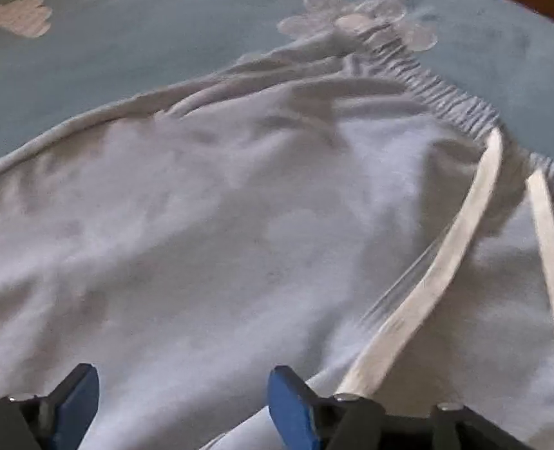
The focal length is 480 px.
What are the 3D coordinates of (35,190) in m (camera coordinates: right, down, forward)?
(-0.148, -0.023, 0.272)

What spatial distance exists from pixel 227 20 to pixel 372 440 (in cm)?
42.1

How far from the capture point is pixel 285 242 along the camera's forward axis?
0.874ft

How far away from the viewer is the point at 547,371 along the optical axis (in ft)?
0.770

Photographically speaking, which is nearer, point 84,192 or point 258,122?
point 84,192

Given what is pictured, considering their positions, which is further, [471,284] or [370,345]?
[471,284]

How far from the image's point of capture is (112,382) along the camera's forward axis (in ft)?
0.686

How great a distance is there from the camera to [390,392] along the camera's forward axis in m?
0.213

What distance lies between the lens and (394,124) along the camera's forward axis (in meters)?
0.327

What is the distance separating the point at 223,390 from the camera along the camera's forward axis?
0.210 metres

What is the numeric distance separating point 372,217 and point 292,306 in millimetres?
76

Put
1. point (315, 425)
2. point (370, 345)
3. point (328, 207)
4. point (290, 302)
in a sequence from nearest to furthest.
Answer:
point (315, 425) < point (370, 345) < point (290, 302) < point (328, 207)

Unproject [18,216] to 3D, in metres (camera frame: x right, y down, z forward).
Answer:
(-0.155, -0.007, 0.260)

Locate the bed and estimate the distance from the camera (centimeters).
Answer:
[125,21], 41.7 centimeters

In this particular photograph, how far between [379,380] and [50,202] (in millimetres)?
212

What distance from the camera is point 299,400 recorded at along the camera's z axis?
4.35 inches

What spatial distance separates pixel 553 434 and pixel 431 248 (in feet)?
0.427

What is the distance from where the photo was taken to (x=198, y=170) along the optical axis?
29.2 centimetres
